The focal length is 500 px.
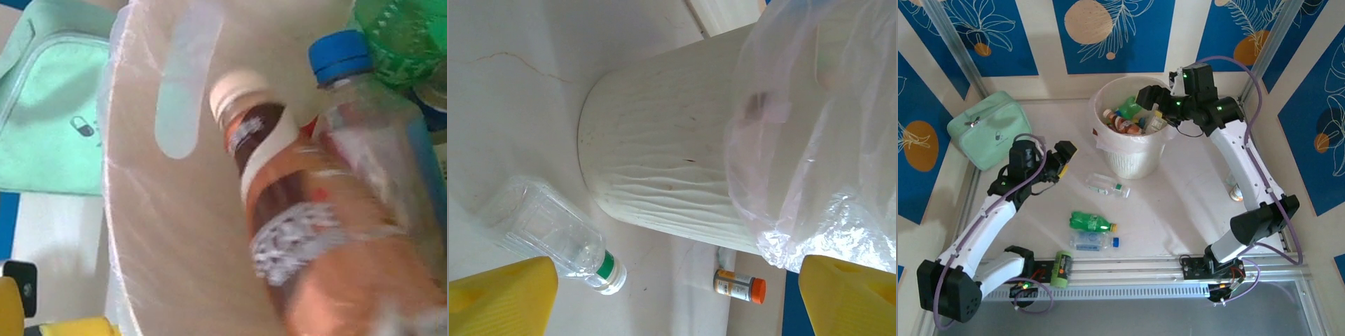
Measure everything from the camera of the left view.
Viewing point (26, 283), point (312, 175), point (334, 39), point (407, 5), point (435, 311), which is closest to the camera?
point (435, 311)

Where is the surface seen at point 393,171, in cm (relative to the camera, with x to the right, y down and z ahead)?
(7.3, 0.1, 21.3)

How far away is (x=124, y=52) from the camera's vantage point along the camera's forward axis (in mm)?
243

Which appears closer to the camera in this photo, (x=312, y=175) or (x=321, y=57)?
(x=312, y=175)

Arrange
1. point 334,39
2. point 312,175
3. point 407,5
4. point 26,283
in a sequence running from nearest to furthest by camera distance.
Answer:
point 312,175, point 407,5, point 334,39, point 26,283

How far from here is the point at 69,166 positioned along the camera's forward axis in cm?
67.9

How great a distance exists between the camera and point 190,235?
255 millimetres

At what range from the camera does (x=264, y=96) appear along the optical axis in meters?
0.228

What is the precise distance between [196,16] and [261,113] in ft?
0.236

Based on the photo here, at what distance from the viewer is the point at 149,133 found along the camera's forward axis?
10.10 inches

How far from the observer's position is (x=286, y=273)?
178mm

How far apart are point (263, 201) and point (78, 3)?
0.482 meters

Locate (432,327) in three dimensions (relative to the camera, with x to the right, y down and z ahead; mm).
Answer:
(64, 49, 154)

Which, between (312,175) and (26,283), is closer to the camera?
(312,175)

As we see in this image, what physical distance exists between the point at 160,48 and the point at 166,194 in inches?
2.96

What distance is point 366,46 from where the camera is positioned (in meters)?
0.247

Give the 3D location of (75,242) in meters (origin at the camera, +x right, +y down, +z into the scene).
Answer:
(-0.242, 0.120, 0.829)

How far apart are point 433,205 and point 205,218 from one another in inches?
4.48

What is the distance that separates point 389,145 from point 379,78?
4.8 cm

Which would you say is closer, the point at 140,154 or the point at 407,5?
the point at 407,5

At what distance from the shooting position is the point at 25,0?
75.1 centimetres

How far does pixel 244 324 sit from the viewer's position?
23.6cm

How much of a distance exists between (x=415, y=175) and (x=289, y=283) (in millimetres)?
80
